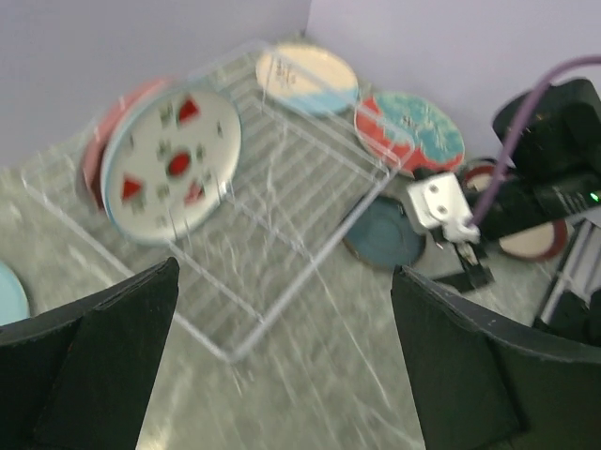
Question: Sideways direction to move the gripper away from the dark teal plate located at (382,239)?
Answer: left

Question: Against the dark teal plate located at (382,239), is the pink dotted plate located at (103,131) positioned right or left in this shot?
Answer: left

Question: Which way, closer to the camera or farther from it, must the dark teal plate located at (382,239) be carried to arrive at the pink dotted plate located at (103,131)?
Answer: closer

